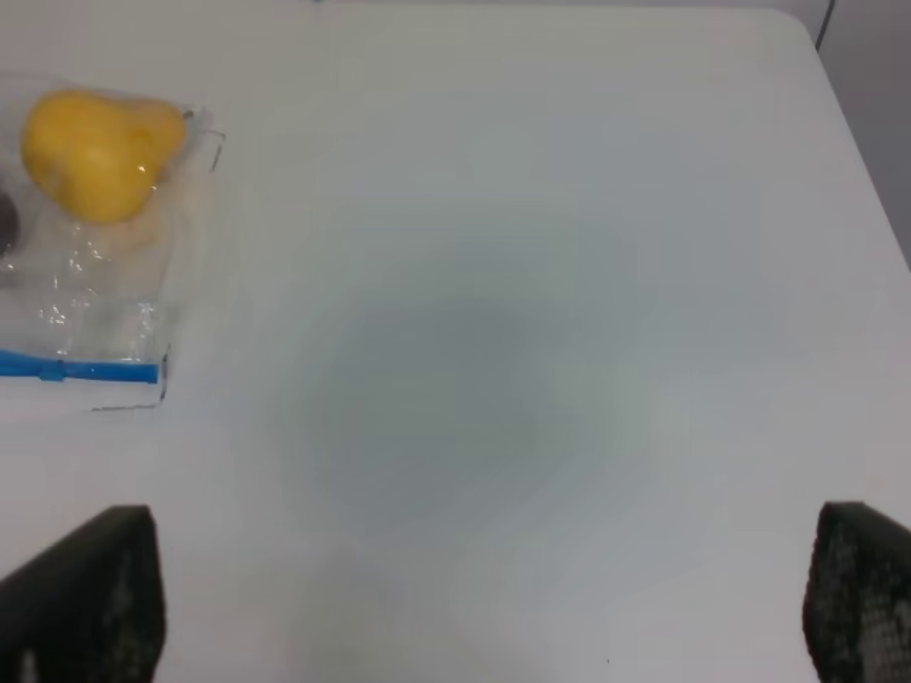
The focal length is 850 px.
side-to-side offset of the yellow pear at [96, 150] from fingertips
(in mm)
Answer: It comes to 199mm left.
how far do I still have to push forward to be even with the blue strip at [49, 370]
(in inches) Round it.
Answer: Close to 12in.
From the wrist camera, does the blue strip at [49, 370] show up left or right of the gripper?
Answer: Left for the blue strip at [49, 370].
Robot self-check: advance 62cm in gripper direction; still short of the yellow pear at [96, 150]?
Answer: no
